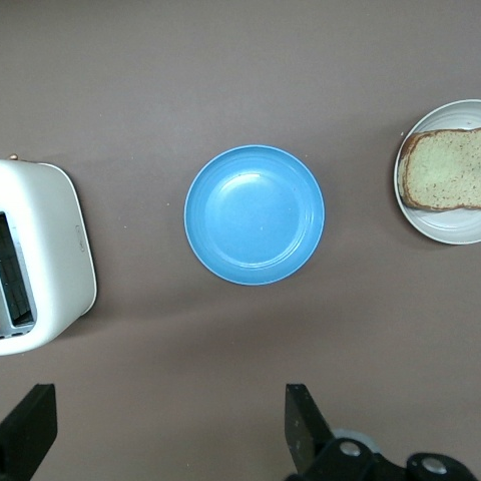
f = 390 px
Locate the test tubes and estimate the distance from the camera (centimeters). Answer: can't see any test tubes
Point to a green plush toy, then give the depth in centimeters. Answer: no green plush toy in this image
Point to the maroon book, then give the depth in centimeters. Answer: can't see any maroon book
